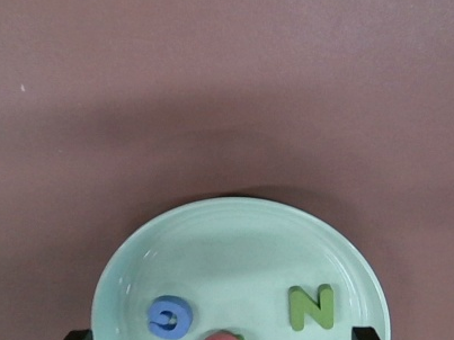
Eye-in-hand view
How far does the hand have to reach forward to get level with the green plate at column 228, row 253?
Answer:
133 mm
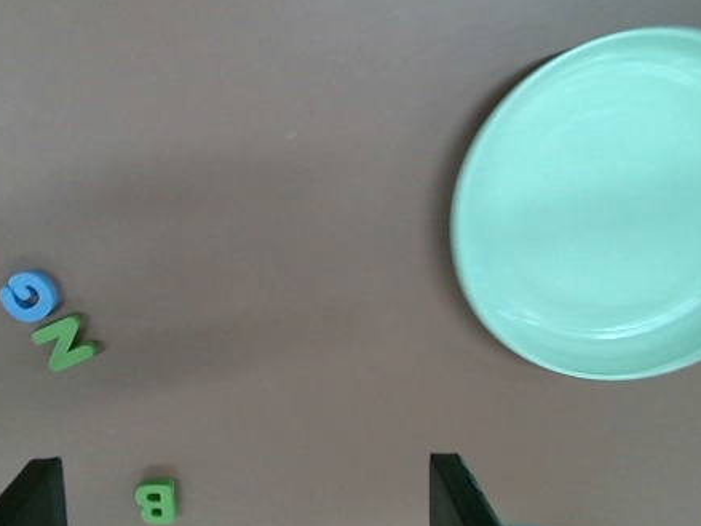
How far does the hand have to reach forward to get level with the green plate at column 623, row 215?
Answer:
198 mm
